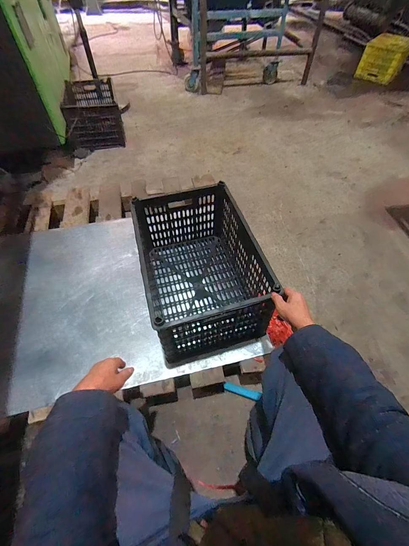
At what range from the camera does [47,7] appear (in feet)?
6.214

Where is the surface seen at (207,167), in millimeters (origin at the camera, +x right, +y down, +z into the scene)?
(21, -692, 1705)

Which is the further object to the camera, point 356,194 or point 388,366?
point 356,194

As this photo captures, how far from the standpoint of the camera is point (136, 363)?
819mm

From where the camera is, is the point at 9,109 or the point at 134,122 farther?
the point at 134,122

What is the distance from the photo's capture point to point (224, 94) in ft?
7.996

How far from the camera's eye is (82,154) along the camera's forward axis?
176.3 centimetres

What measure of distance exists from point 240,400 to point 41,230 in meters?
1.072

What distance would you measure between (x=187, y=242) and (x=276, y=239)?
1.693ft

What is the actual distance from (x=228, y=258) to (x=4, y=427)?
882 mm

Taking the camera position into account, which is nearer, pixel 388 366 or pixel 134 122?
pixel 388 366

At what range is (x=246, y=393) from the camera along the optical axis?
88.9 cm

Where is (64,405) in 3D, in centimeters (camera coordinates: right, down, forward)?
(-21.4, 20.3, 39.7)

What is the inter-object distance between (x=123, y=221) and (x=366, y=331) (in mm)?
1137

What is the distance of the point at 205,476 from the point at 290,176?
1.596m

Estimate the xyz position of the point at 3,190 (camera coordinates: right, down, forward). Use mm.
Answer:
(-1128, -465, 1456)

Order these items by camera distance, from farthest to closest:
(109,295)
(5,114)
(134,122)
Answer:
1. (134,122)
2. (5,114)
3. (109,295)

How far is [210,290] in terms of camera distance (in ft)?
3.176

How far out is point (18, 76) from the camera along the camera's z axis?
4.681 feet

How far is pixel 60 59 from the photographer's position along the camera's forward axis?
2.007 meters

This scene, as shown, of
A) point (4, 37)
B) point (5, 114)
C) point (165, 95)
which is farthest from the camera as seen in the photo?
point (165, 95)

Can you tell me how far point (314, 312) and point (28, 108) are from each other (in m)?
1.938

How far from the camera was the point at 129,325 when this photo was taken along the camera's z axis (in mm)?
892
